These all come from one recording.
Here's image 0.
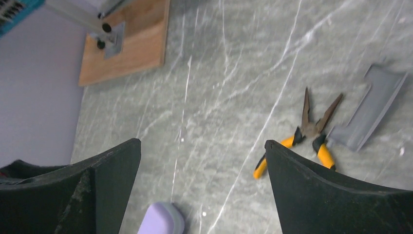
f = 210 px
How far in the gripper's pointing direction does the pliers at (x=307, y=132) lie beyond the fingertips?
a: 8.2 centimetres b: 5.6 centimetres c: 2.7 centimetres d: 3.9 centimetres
a
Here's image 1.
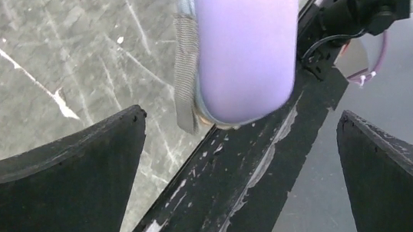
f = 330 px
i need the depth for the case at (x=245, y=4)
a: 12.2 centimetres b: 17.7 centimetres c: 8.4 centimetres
b
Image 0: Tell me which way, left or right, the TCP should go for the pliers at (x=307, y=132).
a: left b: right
b
